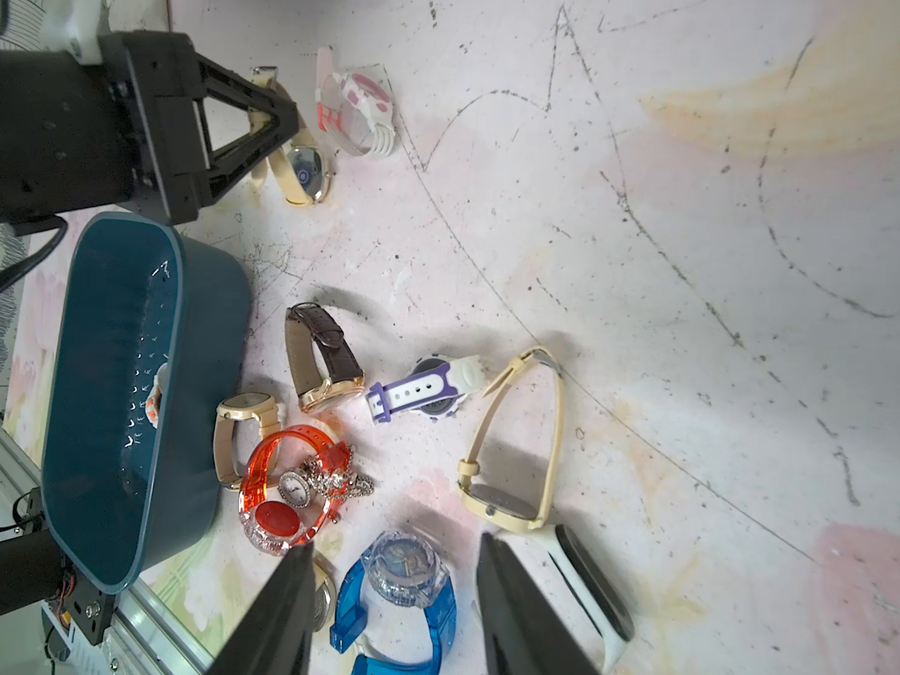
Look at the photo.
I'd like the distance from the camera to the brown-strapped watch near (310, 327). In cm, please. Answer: 24.3 cm
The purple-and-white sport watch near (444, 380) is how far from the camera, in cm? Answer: 19.5 cm
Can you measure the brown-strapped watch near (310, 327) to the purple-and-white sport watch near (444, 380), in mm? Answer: 91 mm
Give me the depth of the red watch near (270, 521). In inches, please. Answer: 10.0 in
